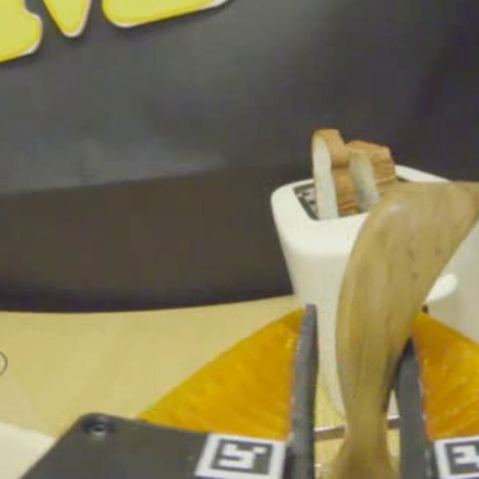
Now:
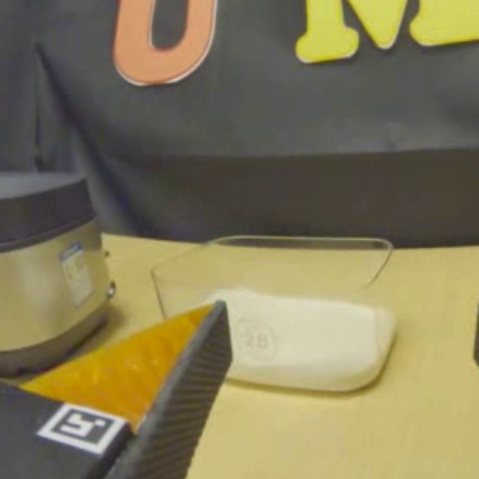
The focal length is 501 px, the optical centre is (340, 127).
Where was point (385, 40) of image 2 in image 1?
[73, 24]
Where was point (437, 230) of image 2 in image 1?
[171, 287]
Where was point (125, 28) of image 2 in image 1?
out of view
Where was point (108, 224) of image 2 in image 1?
out of view
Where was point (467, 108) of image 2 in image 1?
[182, 112]
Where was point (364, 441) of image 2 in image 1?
out of view
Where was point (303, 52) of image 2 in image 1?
out of view
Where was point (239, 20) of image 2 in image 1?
out of view
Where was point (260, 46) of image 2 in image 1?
out of view
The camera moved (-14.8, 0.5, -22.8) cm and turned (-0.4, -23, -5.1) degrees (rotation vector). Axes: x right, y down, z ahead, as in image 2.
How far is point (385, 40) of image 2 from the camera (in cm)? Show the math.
In image 1: (73, 24)
Lens distortion: too large to triangulate
Depth ≈ 80.6 cm
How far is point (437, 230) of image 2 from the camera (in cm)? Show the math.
In image 1: (171, 287)
Lens distortion: too large to triangulate
Depth ≈ 78.6 cm
